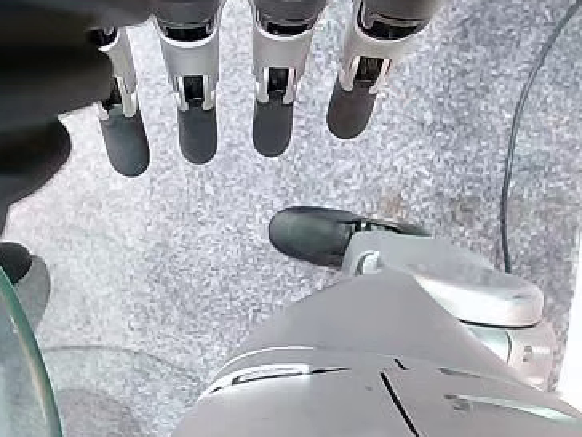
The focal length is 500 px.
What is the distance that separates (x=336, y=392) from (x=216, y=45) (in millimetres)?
101

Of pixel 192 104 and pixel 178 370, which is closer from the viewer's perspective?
pixel 192 104

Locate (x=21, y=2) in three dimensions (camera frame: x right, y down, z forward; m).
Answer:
(-0.025, -0.020, 0.046)

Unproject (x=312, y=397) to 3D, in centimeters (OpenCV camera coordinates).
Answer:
(0.5, 4.5, 12.5)

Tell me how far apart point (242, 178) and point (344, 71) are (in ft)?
1.674

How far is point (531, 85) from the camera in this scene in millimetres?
661

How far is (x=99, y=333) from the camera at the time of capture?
2.221 feet

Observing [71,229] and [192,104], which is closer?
[192,104]

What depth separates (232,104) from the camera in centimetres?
68.2

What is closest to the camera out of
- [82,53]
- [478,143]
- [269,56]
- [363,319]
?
[82,53]

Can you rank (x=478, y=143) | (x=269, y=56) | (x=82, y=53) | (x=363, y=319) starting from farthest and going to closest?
(x=478, y=143)
(x=363, y=319)
(x=269, y=56)
(x=82, y=53)

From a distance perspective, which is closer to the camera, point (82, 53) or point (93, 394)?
point (82, 53)

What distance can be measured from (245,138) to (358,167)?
0.497 ft

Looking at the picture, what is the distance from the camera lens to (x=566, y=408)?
0.424ft

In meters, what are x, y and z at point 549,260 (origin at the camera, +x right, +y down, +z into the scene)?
(0.304, 0.052, 0.647)

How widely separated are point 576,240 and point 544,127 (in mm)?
140

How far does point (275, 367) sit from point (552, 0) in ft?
2.192

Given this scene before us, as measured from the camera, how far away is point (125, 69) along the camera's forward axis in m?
0.129

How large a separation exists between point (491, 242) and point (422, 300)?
1.458 feet

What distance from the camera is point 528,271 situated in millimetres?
647

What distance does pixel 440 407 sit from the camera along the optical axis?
0.125m

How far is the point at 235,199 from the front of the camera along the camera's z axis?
67.1cm

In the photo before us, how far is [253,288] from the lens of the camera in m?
0.660
